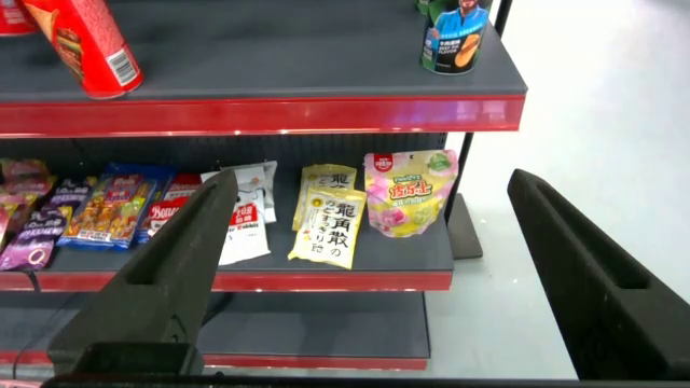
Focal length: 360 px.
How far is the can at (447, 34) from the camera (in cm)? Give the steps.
Actual span ≈ 6.2 cm
Opposite edges: (424, 31), (481, 39)
Span in the image = √((481 - 424)² + (39 - 31)²) = 58 px
Distance = focal length × actual span / span in the image = 360 × 6.2 / 58 = 38.5 cm
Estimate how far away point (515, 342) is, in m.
1.241
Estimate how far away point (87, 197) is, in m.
0.825
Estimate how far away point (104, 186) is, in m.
0.842
